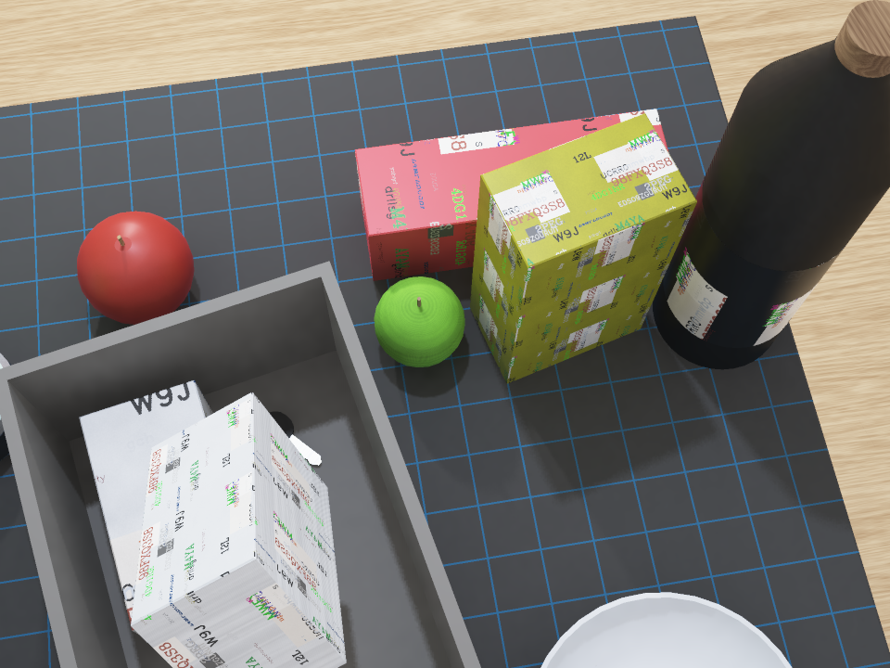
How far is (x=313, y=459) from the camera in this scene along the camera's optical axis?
0.74m

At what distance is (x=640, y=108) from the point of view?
848 mm

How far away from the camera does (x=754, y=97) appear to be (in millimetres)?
563

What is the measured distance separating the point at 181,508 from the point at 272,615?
0.08 metres

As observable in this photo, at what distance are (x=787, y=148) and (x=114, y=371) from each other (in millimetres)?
399

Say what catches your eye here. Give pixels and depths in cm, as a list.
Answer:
- bottle [781,195]: 56.1 cm

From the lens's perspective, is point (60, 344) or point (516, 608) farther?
point (60, 344)

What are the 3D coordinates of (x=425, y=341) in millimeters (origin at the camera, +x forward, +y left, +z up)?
(723, 13, -5)

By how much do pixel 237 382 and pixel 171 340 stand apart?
99 millimetres

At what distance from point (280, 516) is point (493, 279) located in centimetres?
21.6

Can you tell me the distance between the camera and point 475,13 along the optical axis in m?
1.62

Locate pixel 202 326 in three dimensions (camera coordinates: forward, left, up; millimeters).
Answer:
(661, 142, 5)

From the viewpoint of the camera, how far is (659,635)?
2.257 feet

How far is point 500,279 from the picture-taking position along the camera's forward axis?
0.67 m

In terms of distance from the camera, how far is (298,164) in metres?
0.83

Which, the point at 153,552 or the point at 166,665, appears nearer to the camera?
the point at 153,552

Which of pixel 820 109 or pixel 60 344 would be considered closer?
pixel 820 109

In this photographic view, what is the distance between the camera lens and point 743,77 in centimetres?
158.3
